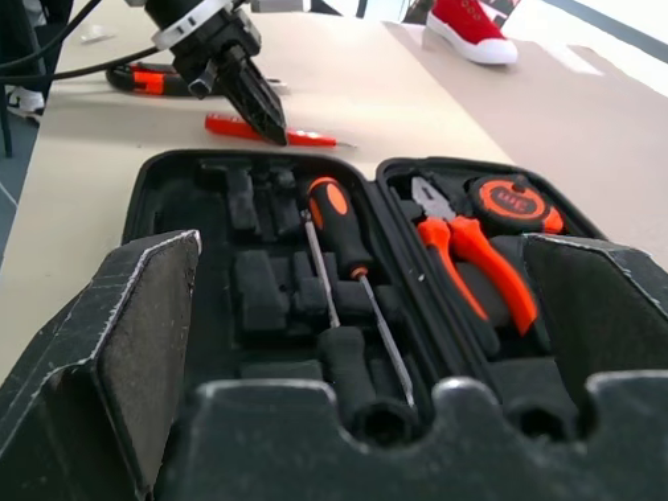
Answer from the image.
Seen from the camera, pixel (505,180) lies at a depth of 37 centimetres.
The distance between the lens and pixel (632,23) is 92 centimetres.
Between pixel (466,263) and pixel (122,432), the nearer to the camera turns out to be pixel (122,432).
